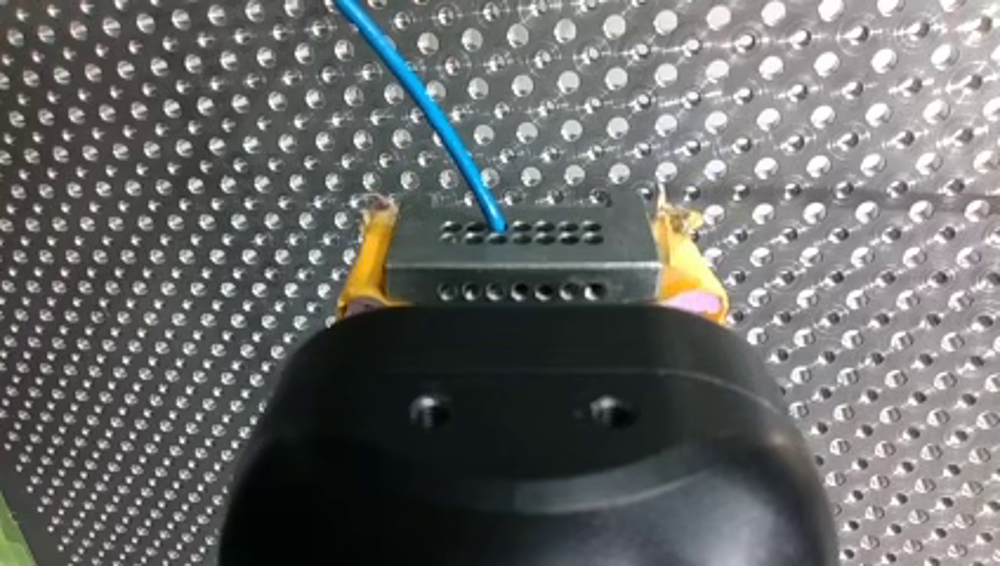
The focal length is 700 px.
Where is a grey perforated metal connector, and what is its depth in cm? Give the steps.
Location: (520, 277)
Opposite edges: (390, 246), (656, 246)
Size in the image = 656 − 390 = 266 px
Actual size ≈ 4.6 cm
Distance from the camera = focal length × actual size / size in the image = 700 × 4.6 / 266 = 12.1 cm
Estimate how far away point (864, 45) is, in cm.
26.7
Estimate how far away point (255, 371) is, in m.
0.423
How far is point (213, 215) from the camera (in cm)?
37.9
